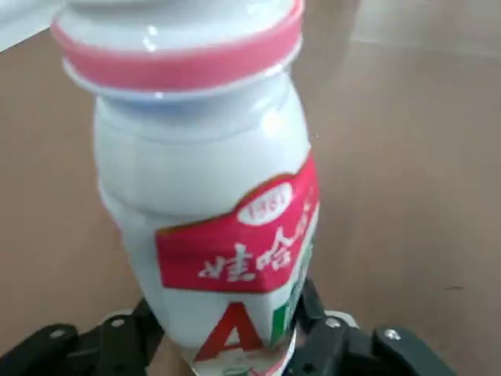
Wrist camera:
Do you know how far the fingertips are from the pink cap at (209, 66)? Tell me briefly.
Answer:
About 12.6 centimeters from the pink cap at (209, 66).
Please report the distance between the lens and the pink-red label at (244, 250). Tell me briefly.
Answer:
Roughly 7.2 centimeters from the viewpoint.
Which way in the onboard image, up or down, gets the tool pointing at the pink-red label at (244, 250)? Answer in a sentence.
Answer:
It has to go up to point at the pink-red label at (244, 250).
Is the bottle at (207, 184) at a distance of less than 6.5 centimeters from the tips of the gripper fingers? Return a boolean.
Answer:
False
